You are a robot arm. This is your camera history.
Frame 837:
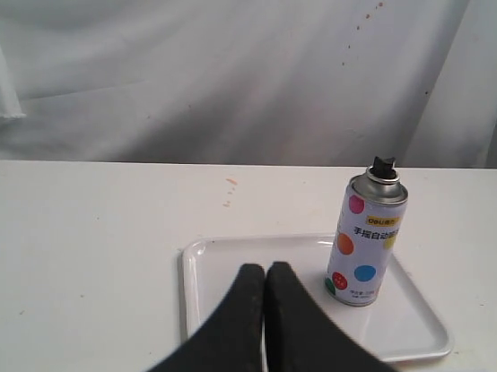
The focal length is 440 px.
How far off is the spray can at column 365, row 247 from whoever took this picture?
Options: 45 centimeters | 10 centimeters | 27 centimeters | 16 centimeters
45 centimeters
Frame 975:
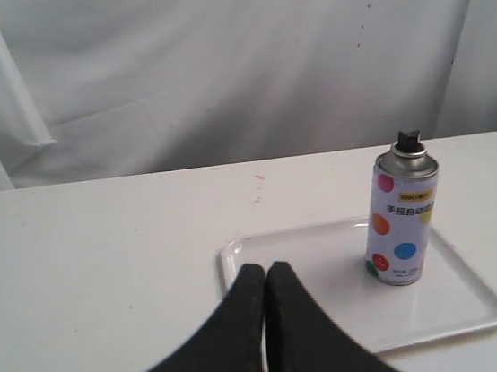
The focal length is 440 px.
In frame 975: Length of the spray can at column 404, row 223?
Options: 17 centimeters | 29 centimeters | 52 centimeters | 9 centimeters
17 centimeters
